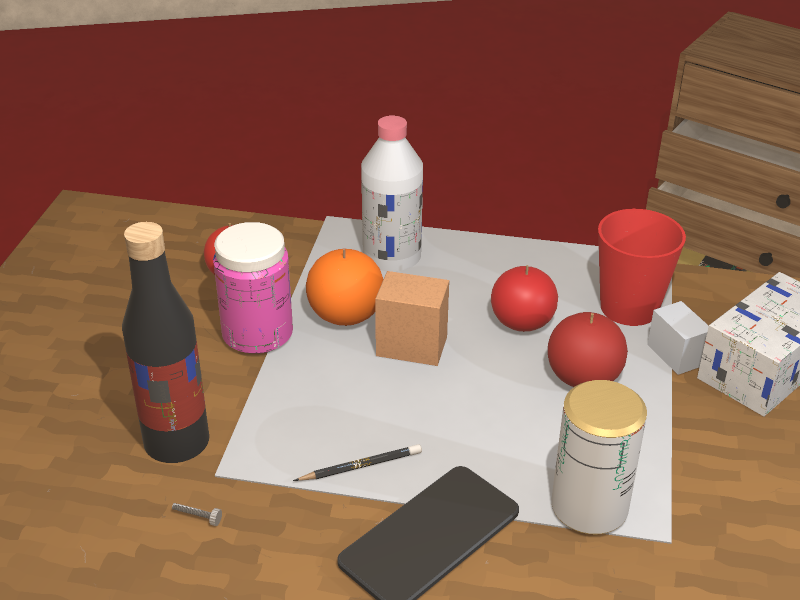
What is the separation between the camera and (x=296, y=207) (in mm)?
3037

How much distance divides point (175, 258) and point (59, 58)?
2.698 meters

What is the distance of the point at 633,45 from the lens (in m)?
3.824

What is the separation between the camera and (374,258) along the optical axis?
125.2 cm

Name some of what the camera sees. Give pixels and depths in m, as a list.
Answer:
- pencil (362, 463): 1.018 m
- jar (253, 287): 1.087 m

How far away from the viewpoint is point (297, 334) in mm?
1169

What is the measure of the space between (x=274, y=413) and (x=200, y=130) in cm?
240.6

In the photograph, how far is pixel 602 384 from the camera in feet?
3.051

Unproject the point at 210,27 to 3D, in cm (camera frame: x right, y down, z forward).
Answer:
(-64.9, -93.4, 391.7)

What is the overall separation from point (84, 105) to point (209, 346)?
252.3 cm

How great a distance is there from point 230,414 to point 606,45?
3.030 meters

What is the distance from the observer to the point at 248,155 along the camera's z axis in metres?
3.247

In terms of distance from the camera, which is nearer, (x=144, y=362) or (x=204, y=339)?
(x=144, y=362)

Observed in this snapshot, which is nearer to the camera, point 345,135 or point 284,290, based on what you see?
point 284,290

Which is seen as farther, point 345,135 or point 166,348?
point 345,135

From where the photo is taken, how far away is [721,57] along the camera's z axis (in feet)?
7.578

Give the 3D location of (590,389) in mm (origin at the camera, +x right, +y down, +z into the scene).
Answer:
(154, 72, 925)

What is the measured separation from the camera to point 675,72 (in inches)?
144.48
